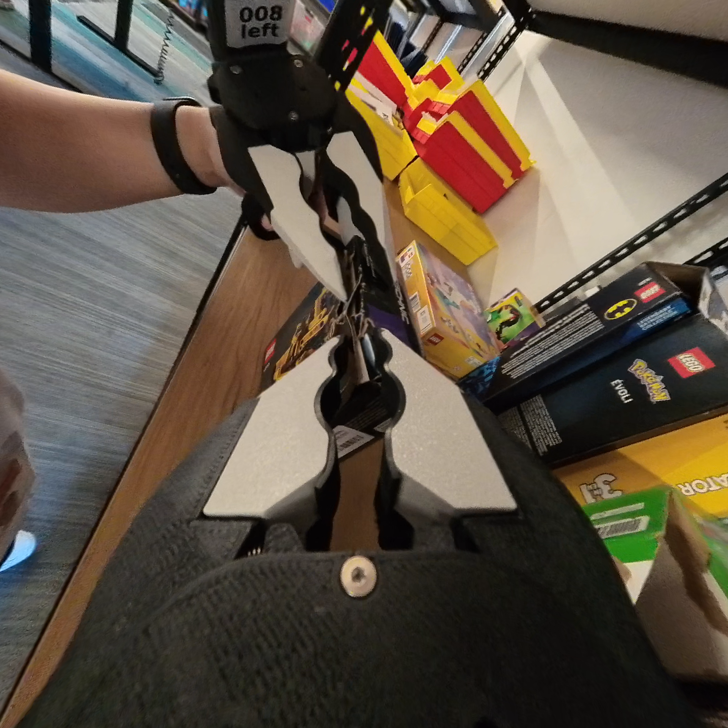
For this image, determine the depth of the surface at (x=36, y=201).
I'd estimate 26.0 centimetres.

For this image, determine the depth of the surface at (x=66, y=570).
I'd estimate 90.7 centimetres.

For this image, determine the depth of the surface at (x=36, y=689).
I'd estimate 12.4 centimetres.

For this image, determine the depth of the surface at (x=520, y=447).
I'd estimate 7.9 centimetres.

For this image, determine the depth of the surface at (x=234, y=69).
I'd estimate 18.3 centimetres.

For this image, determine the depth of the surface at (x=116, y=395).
I'd estimate 122.7 centimetres.

